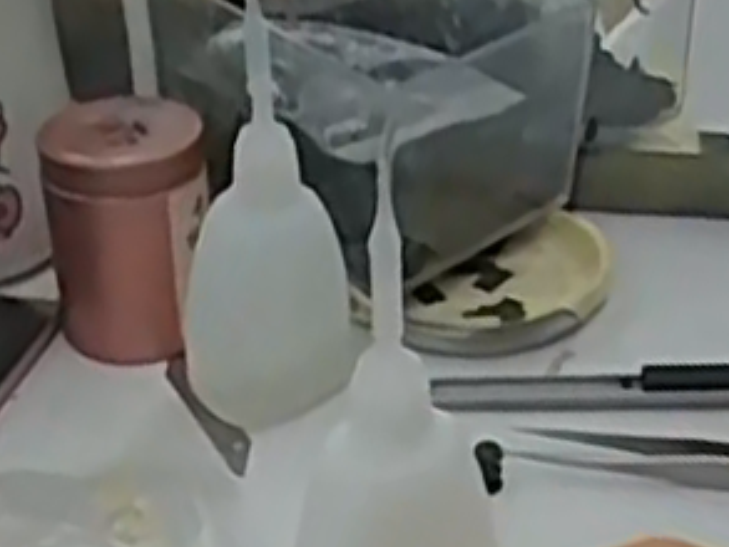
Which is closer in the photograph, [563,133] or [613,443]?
[613,443]

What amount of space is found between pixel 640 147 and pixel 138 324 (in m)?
0.176

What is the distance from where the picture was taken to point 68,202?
44.0cm

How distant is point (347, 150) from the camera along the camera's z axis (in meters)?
0.471

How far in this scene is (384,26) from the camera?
54.3 centimetres

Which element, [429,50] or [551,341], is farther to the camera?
[429,50]

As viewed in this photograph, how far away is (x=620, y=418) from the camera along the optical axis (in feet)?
1.371

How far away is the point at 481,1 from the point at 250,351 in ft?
0.492

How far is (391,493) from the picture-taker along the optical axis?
1.046 feet

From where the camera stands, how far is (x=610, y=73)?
23.50 inches

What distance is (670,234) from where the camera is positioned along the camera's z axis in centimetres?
51.4

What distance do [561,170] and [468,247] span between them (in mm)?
40

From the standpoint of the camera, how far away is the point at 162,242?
1.449 feet

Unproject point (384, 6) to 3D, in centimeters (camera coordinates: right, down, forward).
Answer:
(0.7, -9.2, 54.0)

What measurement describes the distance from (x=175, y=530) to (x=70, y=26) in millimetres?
185

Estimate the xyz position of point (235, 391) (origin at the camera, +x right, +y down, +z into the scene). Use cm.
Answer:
(-3.4, 3.2, 42.9)

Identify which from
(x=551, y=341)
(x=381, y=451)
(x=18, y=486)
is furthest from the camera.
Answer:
(x=551, y=341)

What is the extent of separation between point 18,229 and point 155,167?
7.2 centimetres

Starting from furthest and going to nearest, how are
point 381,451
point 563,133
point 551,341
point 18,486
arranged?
point 563,133
point 551,341
point 18,486
point 381,451

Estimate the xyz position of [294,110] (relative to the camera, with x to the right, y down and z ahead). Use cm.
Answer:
(-2.1, -4.9, 47.9)

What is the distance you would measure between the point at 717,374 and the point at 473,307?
0.082 m

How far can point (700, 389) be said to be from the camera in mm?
426

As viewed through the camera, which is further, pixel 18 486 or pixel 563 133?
pixel 563 133
